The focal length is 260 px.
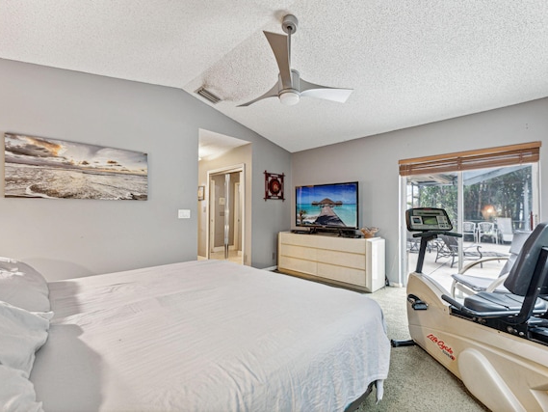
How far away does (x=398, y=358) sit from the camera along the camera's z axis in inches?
78.2

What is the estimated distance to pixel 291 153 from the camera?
17.7 feet

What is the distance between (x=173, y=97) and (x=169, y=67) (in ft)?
2.04

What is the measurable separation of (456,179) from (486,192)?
15.2 inches

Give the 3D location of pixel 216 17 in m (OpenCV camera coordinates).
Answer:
(-0.49, -1.62, 2.24)

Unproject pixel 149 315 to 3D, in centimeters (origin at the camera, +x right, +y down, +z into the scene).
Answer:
(-64, 57, 137)

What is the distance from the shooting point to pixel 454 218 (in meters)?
3.43

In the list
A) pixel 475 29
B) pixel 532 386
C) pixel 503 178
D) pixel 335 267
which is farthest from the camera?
pixel 335 267

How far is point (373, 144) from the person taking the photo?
4.16 meters

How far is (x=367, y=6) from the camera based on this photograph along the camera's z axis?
2005 mm

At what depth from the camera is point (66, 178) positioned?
284 cm

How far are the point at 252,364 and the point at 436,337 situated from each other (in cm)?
166

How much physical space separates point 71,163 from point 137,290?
6.31ft

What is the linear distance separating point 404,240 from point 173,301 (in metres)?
3.49

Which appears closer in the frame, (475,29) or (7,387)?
(7,387)

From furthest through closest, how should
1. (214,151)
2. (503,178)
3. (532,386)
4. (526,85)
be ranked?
(214,151) → (503,178) → (526,85) → (532,386)

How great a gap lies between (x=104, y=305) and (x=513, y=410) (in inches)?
90.9

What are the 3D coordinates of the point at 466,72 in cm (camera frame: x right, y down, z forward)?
(192, -132, 244)

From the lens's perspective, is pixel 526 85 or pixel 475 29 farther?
pixel 526 85

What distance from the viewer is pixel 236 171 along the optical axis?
16.5ft

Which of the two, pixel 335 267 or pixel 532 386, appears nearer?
pixel 532 386

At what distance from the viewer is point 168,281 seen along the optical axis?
2.01 metres

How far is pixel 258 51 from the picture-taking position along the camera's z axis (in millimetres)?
2699
